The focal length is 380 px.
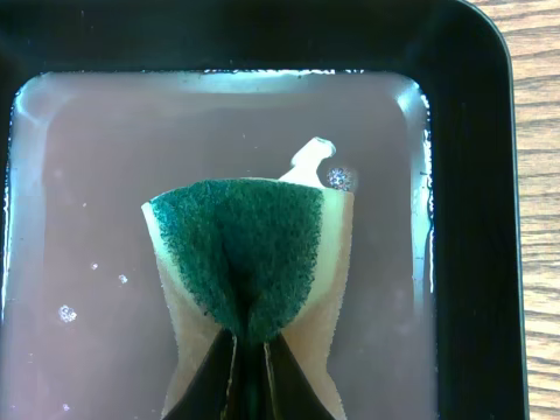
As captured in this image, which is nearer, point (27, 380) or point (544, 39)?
point (27, 380)

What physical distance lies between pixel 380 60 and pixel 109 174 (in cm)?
11.7

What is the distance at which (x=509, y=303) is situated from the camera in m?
0.116

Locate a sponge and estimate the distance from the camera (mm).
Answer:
[246, 263], 97 mm

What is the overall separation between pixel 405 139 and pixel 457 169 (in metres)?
0.025

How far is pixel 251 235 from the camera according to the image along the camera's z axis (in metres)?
0.099

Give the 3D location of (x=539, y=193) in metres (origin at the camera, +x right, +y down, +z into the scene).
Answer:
(0.104, -0.007, 0.160)

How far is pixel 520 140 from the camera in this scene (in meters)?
0.162

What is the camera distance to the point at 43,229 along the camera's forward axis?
144 mm

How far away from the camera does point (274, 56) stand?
0.148 meters

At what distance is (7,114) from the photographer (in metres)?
0.144

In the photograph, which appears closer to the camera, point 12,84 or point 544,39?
point 12,84

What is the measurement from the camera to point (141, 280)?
0.477 feet

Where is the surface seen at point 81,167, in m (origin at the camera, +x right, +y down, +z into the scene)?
(-0.081, -0.017, 0.147)

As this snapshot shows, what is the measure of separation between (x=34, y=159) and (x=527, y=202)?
201 millimetres

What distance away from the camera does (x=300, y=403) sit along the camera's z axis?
0.195ft

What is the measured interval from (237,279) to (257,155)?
6.9 cm
